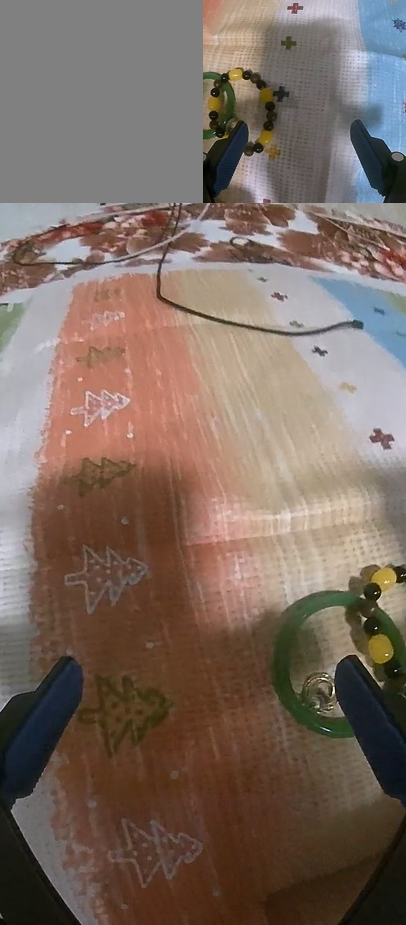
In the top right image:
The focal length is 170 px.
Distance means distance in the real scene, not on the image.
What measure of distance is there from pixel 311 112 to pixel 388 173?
10.0 cm

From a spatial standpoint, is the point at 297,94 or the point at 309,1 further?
the point at 309,1

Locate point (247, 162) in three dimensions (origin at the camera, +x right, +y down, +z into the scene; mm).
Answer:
(-54, 60, 148)

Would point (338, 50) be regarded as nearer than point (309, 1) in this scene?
Yes

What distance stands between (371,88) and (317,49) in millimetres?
70

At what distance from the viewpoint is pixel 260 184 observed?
14.3 cm

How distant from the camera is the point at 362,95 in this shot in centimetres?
16.2

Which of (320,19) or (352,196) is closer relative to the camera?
(352,196)

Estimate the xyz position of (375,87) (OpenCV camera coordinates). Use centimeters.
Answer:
(7.4, -1.3, 16.4)

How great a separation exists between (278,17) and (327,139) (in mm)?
150

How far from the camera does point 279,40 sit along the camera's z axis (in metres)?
0.177

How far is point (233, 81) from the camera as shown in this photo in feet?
0.546

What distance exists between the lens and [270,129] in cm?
15.4

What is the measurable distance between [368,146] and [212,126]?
0.136 meters

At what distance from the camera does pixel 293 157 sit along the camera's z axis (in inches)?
5.92

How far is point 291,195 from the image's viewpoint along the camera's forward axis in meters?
0.141

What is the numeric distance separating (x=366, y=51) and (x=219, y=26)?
0.600 feet

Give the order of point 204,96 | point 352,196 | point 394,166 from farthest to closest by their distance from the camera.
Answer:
1. point 204,96
2. point 352,196
3. point 394,166

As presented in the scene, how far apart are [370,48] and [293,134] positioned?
124mm

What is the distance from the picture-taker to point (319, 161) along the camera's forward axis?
0.150m

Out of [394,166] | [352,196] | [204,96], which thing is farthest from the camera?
[204,96]

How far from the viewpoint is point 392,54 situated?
0.569 ft

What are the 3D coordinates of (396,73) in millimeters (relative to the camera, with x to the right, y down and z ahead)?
(103, -29, 167)
